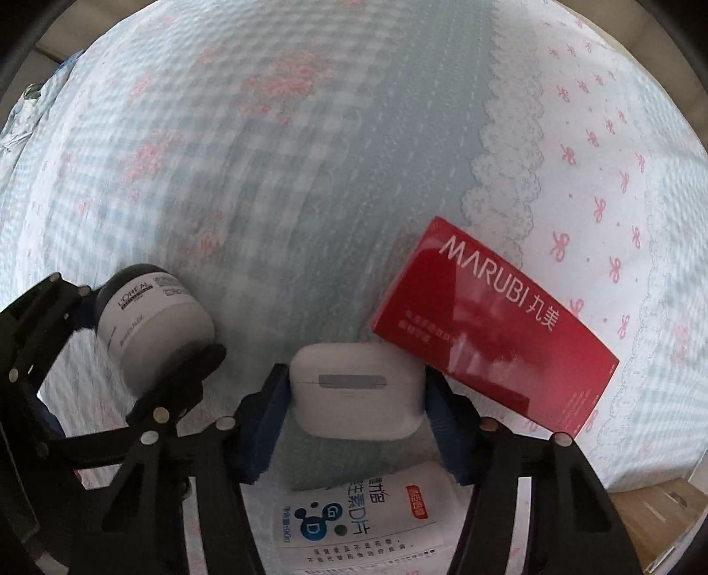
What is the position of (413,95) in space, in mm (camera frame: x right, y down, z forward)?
(29, -102, 106)

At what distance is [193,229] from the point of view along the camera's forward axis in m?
0.115

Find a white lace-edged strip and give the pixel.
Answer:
(598, 177)

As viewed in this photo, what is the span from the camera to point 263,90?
110 mm

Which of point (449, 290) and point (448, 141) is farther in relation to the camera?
point (448, 141)

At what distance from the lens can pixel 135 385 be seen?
7.8 centimetres

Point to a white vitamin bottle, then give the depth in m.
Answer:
[363,518], 0.089 m

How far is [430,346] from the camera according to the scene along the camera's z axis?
8.2cm

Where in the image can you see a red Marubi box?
[491, 327]

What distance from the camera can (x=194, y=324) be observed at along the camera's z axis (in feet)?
0.350

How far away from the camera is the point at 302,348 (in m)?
0.111

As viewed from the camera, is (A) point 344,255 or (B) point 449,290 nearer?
(B) point 449,290

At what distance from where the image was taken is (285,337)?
116mm

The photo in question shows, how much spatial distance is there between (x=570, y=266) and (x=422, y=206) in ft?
0.264

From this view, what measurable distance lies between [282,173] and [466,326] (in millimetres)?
100

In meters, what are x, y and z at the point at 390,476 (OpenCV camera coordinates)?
(0.017, 0.087, 0.112)

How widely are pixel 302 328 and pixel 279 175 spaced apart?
0.231 ft

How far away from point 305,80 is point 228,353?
147 millimetres

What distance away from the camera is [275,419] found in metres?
0.090
